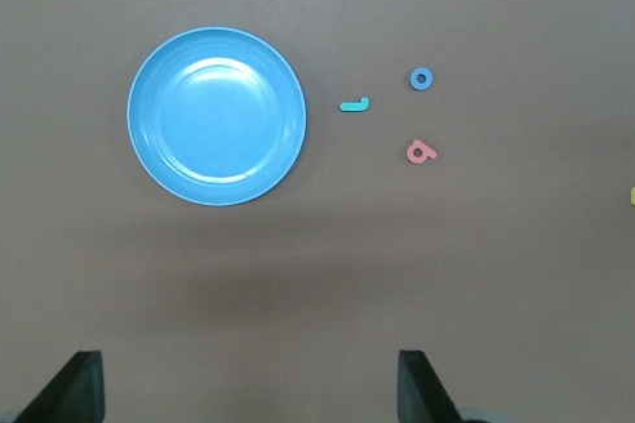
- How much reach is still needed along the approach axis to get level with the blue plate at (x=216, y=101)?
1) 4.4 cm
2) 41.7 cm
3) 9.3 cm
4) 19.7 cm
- 2
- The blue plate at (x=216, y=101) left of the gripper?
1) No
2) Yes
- 2
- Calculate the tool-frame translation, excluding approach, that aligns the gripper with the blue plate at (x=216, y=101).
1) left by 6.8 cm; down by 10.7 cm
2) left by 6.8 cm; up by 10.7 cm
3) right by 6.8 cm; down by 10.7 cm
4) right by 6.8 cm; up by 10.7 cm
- 2
